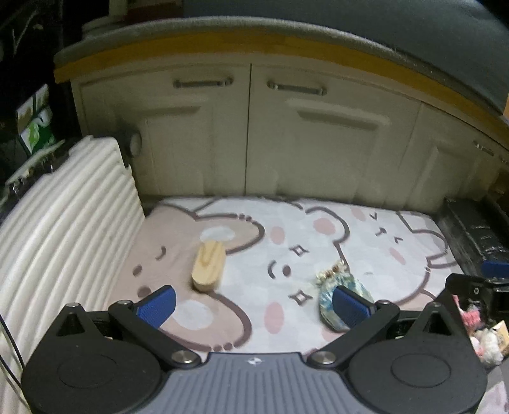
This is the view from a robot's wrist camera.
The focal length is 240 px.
Operator: Estimate the camera's range to the white ribbed suitcase. Use cm. Roughly is fine. Spell it out.
Robot: Twenty-three centimetres.
Operator: Depth to the light wooden block, please. Use cm. Roughly is fine. Spell it out.
Robot: Thirty-six centimetres.
Operator: What's the distance between the white ribbed suitcase seen at (x=63, y=229) and the light wooden block seen at (x=208, y=266)? Use cm. Roughly is fine. Spell it out.
Robot: Twenty-two centimetres.
Operator: need width of the light wooden block
Use cm. Roughly is fine. Spell it out.
Robot: Five centimetres.
